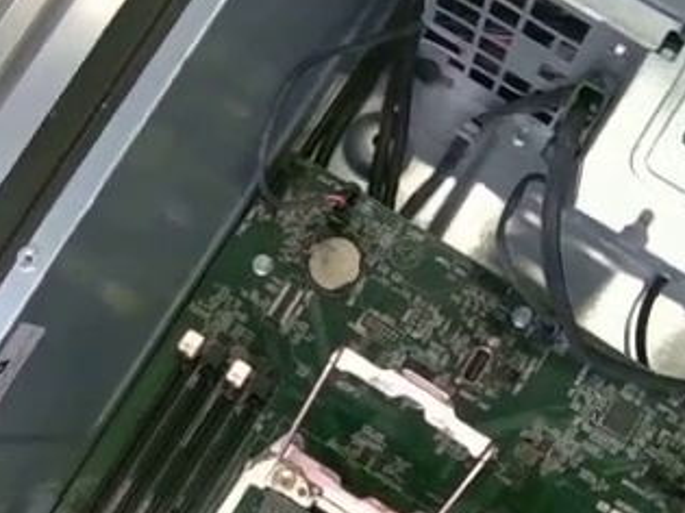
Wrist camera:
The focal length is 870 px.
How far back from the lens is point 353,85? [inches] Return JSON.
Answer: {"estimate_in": 14.2}
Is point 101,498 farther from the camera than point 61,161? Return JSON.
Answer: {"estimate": true}
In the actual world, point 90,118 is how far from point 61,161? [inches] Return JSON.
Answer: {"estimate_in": 0.4}
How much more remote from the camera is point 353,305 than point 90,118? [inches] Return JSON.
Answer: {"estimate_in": 5.6}
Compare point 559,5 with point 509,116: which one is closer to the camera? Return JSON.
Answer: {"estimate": "point 559,5"}
